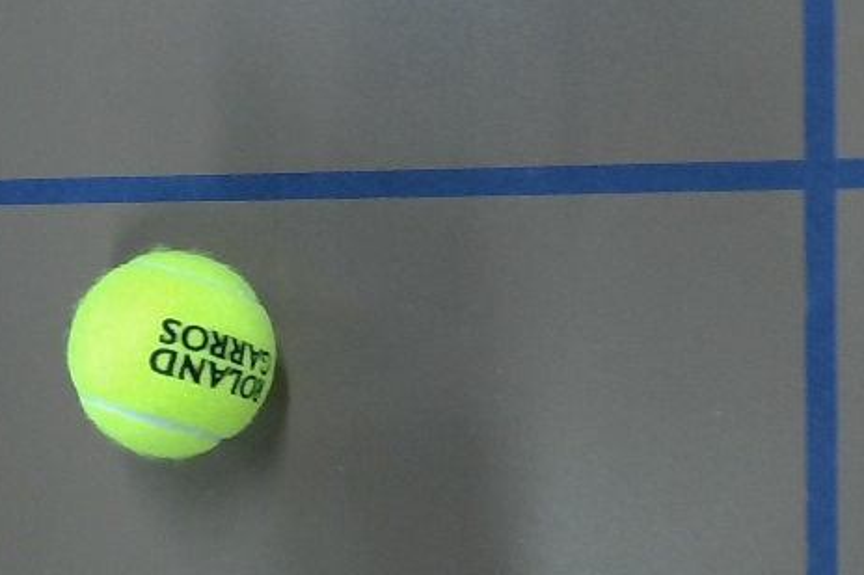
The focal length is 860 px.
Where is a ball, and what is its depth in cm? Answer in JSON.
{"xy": [172, 356], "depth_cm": 25.1}
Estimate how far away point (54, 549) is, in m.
0.326
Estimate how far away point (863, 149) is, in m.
0.283
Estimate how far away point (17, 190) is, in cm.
32.6
